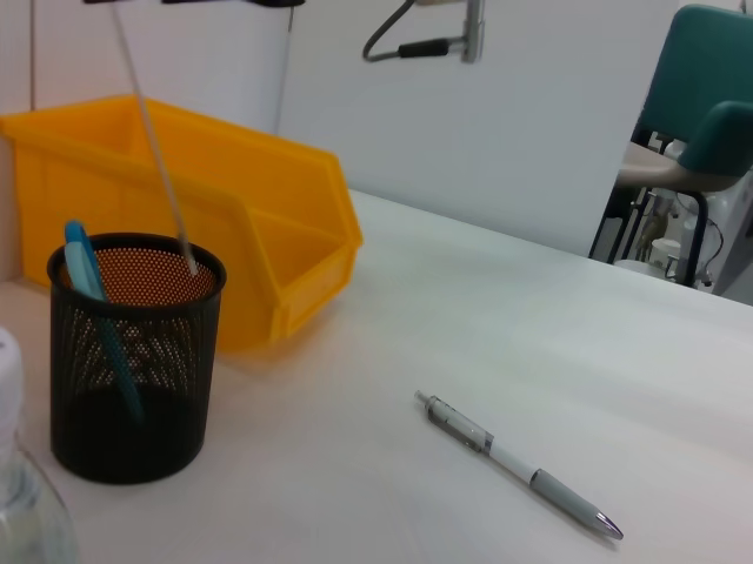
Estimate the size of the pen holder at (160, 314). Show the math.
Actual span ~ 12.7 cm
Edge pixels: (136, 234), (136, 482)
Span in the image = 482 - 234 = 248 px
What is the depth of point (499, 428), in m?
0.47
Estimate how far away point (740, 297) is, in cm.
198.0
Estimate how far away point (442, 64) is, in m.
0.80
